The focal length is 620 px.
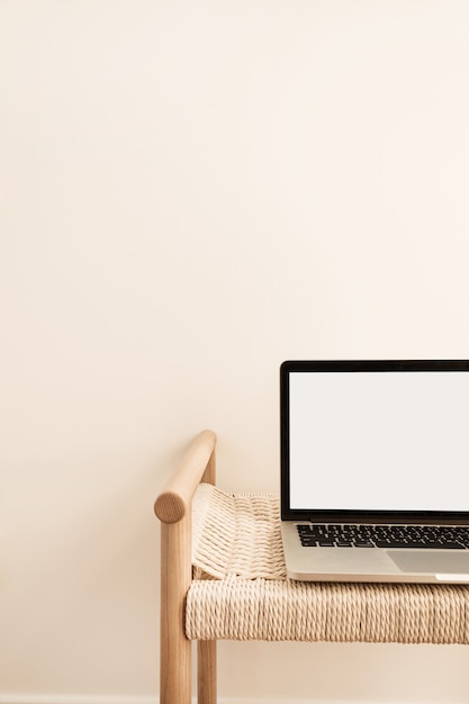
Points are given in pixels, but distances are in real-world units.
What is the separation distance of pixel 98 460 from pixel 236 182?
0.59 meters

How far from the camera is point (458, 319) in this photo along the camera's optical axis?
1151 millimetres

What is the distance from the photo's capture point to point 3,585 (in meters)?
1.19

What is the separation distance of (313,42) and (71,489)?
3.15 feet

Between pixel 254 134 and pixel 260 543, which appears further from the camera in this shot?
pixel 254 134

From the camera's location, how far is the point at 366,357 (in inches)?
45.6

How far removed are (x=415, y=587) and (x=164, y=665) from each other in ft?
1.00

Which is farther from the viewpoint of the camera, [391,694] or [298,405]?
[391,694]

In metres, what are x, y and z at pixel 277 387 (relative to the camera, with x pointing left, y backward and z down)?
(-0.08, -1.17, 0.07)

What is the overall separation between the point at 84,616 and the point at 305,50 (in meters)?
1.15

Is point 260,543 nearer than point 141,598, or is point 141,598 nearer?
point 260,543

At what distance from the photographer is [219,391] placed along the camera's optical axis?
1171 mm

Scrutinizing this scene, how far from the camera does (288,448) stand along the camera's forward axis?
917 mm

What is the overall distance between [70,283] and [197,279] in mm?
242

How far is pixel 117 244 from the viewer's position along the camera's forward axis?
1.17 metres

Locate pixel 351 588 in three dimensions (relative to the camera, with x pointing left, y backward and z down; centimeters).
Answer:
(-14, -73, 28)

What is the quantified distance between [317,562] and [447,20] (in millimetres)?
1000

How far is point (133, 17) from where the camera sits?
1.16 metres

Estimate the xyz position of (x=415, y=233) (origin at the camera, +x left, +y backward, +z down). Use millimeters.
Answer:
(-338, -1151, -221)

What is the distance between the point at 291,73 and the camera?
1.16 m

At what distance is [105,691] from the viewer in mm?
1200
